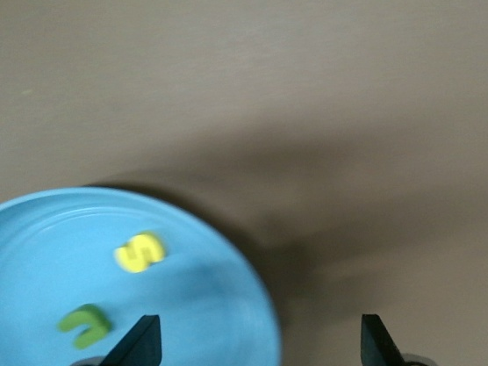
Quick one: lateral offset from the jaws to the blue plate near column 61, row 235, in inches? Format: JSON Count right as positive. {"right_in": -4.6}
Compute the depth of the blue plate near column 61, row 235 in camera coordinates. In inches, please. Format: JSON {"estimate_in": 7.6}
